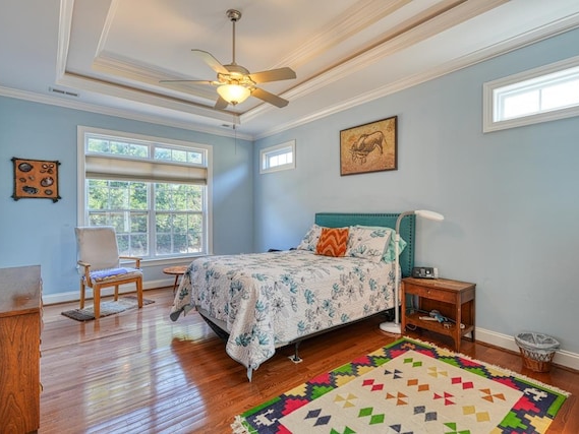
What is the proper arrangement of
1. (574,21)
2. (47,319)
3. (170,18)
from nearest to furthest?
1. (574,21)
2. (170,18)
3. (47,319)

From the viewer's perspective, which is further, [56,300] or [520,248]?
[56,300]

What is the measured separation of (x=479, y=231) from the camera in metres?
2.86

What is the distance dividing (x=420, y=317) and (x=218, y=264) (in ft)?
6.83

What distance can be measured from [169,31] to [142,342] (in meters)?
3.02

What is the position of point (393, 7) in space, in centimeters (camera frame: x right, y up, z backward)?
(84, 169, -243)

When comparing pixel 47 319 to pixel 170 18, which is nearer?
pixel 170 18

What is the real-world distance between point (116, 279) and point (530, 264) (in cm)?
433

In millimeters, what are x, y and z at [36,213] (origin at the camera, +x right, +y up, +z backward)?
(-3289, 40, -4024)

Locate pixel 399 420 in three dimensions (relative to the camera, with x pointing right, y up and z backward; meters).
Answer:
(0.65, -1.21, -1.78)

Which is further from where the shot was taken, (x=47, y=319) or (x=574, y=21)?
(x=47, y=319)

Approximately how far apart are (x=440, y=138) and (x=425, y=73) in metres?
0.72

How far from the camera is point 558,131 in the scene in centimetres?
239

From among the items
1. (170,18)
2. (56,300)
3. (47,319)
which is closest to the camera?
(170,18)

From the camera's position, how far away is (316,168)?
15.3 ft

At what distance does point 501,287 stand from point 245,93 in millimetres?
2900

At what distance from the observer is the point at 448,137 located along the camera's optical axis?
3.10m

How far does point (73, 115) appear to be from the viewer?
14.0 ft

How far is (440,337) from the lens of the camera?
2988 millimetres

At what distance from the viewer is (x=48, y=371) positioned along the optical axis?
2.41 meters

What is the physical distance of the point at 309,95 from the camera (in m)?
3.89

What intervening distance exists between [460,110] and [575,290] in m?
1.85

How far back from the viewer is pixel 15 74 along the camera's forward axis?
11.1ft
